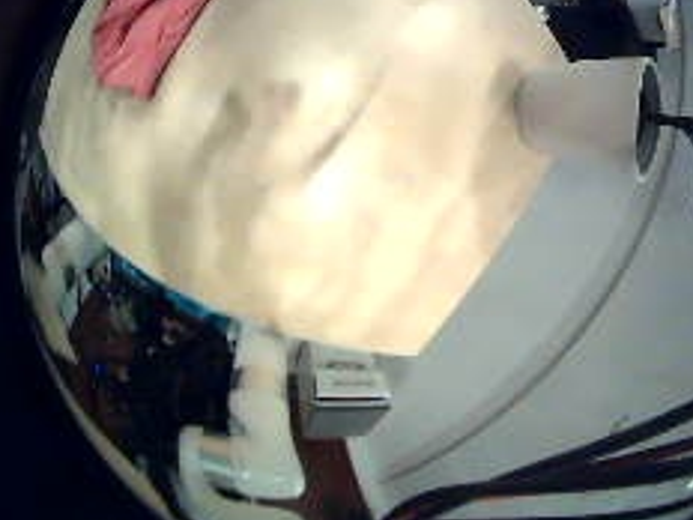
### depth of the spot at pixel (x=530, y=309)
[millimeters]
Roughly 638 mm

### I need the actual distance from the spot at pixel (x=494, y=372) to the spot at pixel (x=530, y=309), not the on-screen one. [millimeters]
Roughly 286 mm

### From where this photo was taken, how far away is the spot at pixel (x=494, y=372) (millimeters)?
Roughly 721 mm

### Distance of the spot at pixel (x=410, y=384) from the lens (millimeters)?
Roughly 1101 mm

